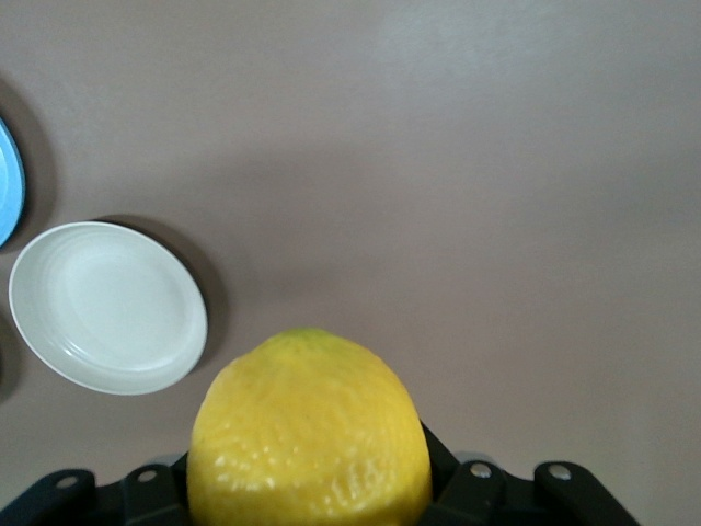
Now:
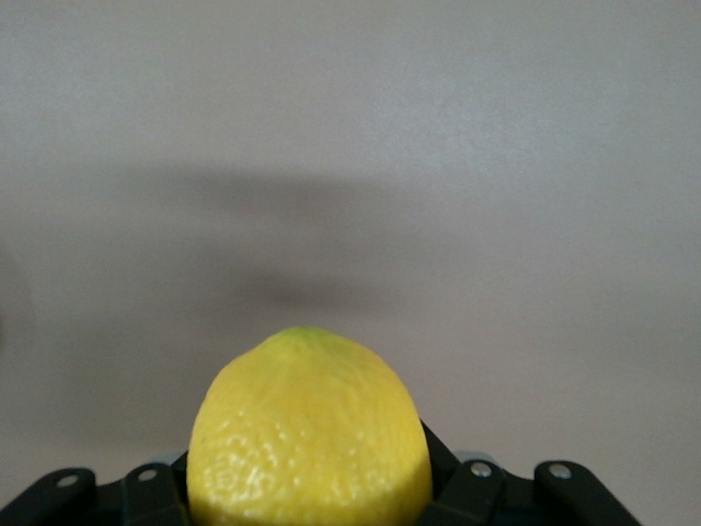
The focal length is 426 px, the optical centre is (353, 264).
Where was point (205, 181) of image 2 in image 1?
[397, 86]
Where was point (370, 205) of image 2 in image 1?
[562, 57]
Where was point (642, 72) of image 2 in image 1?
out of view
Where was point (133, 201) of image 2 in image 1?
[331, 130]
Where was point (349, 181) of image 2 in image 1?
[538, 39]
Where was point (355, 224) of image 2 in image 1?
[550, 81]
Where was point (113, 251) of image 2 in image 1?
[322, 186]
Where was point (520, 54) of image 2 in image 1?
out of view
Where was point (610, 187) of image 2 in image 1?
out of view
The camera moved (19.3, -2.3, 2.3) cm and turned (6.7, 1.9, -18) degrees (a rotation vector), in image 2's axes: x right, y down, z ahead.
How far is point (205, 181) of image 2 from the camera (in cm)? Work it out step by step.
Same point in image 1: (397, 86)
Lens distortion: small
Corrected for the turn = (397, 86) rotated by (-6.7, -1.9, 18) degrees = (425, 161)
Disparity in x = 425 - 205 = 220 px
Pixels from centre = 425 - 353 = 72 px
Depth = (focal length × move right - pixels from centre × move ahead) / disparity = (426 × 19.3 - 72 × 2.3) / 220 = (8221.8 - 165.6) / 220 = 8056.2 / 220 = 36.6 cm
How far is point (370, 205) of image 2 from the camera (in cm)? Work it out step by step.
Same point in image 1: (562, 57)
Lens distortion: small
Corrected for the turn = (562, 57) rotated by (-6.7, -1.9, 18) degrees = (580, 185)
Disparity in x = 580 - 370 = 210 px
Pixels from centre = 580 - 353 = 227 px
Depth = (focal length × move right - pixels from centre × move ahead) / disparity = (426 × 19.3 - 227 × 2.3) / 210 = (8221.8 - 522.1) / 210 = 7699.7 / 210 = 36.7 cm
